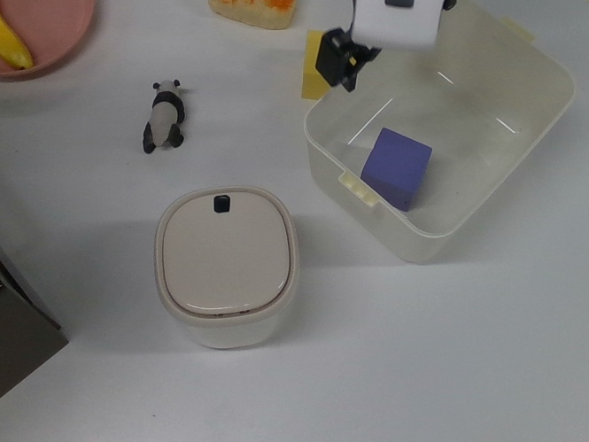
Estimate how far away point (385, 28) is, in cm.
58.3
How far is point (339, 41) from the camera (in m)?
0.69
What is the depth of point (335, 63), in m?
0.70
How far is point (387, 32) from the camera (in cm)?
58.3
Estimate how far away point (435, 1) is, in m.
0.58
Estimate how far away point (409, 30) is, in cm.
58.3
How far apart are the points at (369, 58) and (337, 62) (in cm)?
4.1
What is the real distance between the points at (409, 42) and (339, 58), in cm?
11.4
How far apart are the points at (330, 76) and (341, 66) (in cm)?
2.1
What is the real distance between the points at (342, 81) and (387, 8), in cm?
18.0
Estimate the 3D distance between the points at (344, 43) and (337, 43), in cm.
0.7
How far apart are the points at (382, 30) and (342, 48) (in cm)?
10.2
